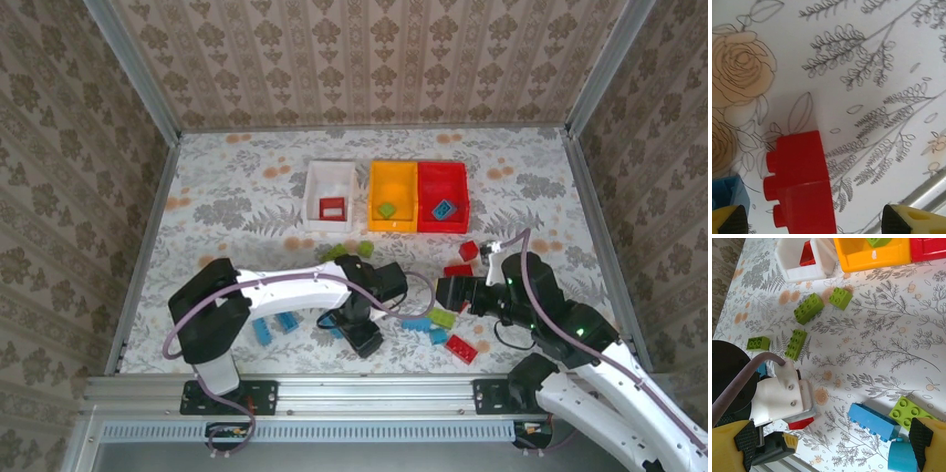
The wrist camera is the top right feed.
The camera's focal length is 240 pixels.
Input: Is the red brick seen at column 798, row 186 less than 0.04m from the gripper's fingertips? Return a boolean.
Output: True
